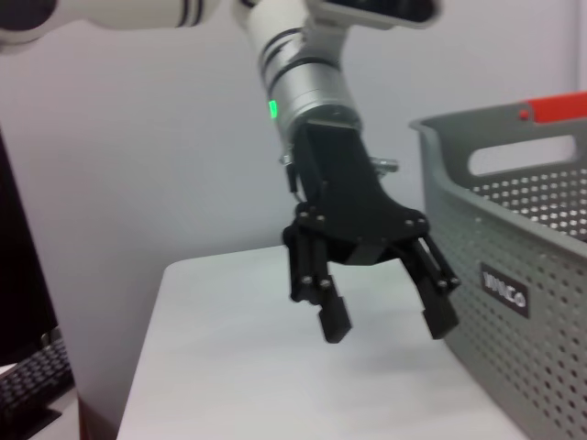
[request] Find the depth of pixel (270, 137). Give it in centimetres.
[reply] about 75.0cm
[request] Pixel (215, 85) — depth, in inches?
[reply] about 28.3in
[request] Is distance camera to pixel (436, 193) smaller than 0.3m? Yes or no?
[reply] no
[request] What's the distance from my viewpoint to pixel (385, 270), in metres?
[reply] about 0.630m
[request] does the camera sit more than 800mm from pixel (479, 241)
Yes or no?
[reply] no
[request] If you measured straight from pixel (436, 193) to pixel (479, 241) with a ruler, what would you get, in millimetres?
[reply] about 68mm
